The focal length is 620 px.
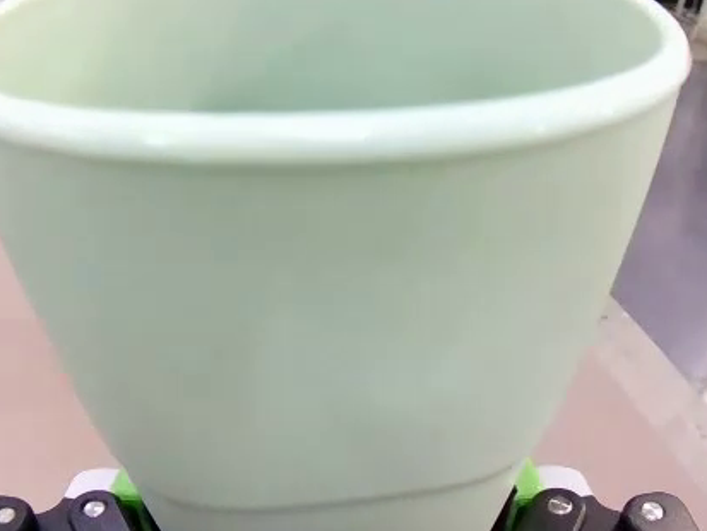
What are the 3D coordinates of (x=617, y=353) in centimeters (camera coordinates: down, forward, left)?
(26.5, 171.3, -77.7)

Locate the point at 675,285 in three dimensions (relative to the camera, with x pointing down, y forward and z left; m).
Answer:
(0.079, 1.982, -1.129)

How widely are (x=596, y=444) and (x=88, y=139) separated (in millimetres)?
468

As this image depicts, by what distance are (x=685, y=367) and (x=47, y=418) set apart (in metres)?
1.780

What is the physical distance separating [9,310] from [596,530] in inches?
20.58

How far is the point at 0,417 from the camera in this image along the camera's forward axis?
405 millimetres

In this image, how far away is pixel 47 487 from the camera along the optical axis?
1.213 feet

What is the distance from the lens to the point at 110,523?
9.3 cm

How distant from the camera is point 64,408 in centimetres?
42.2

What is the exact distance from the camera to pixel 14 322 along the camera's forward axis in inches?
18.86

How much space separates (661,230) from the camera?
7.366 ft

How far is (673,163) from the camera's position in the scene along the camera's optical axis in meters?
2.693

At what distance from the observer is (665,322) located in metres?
1.836

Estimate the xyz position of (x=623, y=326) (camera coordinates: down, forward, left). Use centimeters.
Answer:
(19.5, 180.3, -84.0)

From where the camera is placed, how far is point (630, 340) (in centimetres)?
175.8
